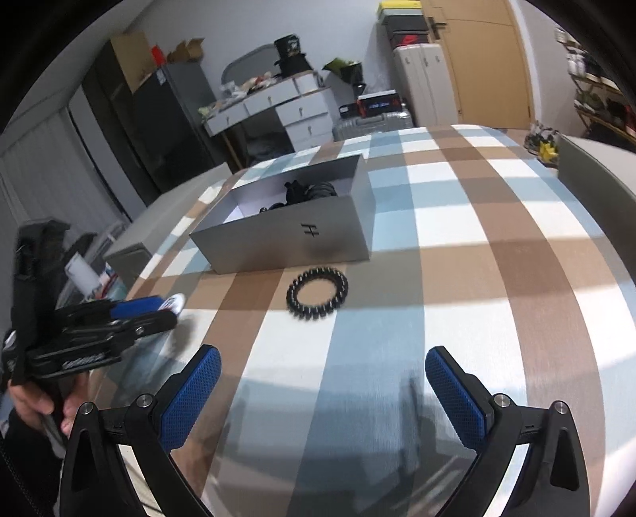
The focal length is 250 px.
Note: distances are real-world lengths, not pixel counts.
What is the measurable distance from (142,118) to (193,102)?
22.59 inches

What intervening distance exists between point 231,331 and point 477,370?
194 mm

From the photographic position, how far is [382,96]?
1.045 m

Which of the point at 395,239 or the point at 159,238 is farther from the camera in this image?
the point at 159,238

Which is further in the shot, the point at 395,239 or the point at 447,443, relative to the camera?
the point at 395,239

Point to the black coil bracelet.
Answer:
[317,294]

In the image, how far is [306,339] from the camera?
0.575ft

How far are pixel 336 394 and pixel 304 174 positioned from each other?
228mm

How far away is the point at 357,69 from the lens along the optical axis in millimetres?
1272

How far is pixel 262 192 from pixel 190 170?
2.076 m

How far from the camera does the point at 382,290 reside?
18.4 cm

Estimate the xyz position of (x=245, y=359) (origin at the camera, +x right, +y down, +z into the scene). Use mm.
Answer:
(-63, 66, 179)

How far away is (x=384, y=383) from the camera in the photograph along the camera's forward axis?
133mm

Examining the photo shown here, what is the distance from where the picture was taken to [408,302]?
0.168 m

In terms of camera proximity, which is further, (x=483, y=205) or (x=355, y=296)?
(x=483, y=205)

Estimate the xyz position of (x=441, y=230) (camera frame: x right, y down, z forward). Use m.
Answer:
(0.108, -0.042, 0.207)

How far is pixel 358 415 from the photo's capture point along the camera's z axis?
12.4cm

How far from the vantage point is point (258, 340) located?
18.9cm
